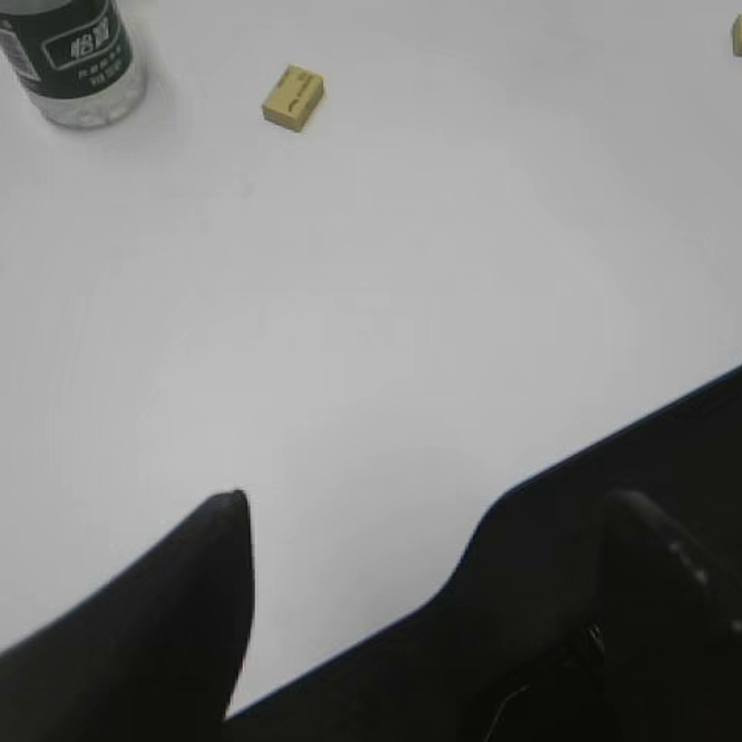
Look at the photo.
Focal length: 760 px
gripper tip distance to the yellow eraser @ (299, 91):
33.7 cm
